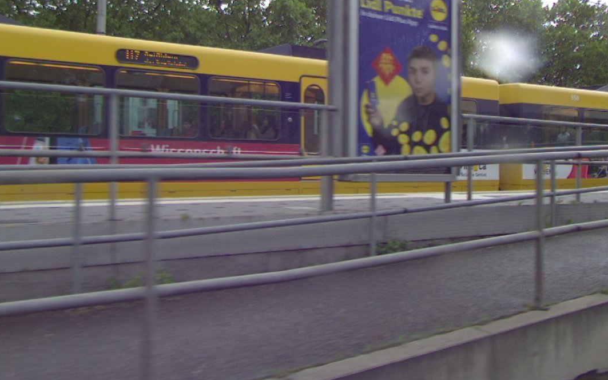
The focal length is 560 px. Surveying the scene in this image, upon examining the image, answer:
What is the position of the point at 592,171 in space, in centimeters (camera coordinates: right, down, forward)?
(824, -50, 1642)

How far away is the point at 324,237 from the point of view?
4.80 metres

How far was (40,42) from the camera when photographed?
342 inches

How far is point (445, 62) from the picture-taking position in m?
5.58

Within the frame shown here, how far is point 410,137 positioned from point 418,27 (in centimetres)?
101

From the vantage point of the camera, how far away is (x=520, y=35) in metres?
45.9

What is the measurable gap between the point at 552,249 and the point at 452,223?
2.96 feet

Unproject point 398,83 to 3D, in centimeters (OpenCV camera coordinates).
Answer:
(89, -96, 528)

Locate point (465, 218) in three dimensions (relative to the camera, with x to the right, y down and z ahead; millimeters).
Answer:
(1604, 270, 5682)

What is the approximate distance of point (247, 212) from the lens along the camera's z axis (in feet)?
14.5

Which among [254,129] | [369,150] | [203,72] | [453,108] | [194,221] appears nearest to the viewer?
[194,221]

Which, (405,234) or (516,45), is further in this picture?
(516,45)

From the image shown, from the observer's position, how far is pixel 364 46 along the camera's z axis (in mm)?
5040

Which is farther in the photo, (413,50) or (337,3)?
(413,50)

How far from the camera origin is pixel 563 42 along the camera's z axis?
152 ft

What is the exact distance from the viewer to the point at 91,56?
9.13m

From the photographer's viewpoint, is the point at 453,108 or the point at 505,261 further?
the point at 453,108

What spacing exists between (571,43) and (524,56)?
8.91m

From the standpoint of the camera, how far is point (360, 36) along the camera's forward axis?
198 inches

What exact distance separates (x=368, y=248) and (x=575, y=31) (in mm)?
49554

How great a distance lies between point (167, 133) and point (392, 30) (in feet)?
24.3

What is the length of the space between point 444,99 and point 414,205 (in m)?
1.11

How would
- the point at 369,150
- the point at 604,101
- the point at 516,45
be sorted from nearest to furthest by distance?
the point at 369,150
the point at 604,101
the point at 516,45
